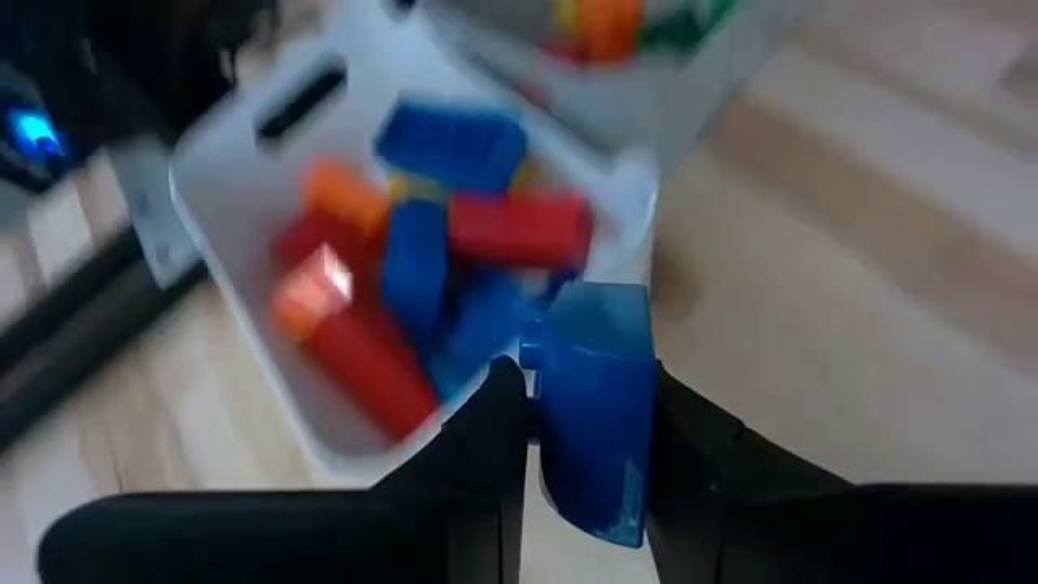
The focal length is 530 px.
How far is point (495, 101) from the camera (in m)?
0.232
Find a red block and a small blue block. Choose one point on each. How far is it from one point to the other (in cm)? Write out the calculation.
Red block: pixel (527, 229), depth ~ 22.7 cm
Small blue block: pixel (456, 145), depth ~ 22.7 cm
Gap across the image ~ 4.8 cm
Depth gap = 22.7 - 22.7 = 0.0 cm
Distance = sqrt(gap across the image**2 + depth gap**2) = sqrt(4.8**2 + 0.0**2) = 4.8 cm
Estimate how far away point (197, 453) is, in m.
0.275
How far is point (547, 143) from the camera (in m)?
0.219
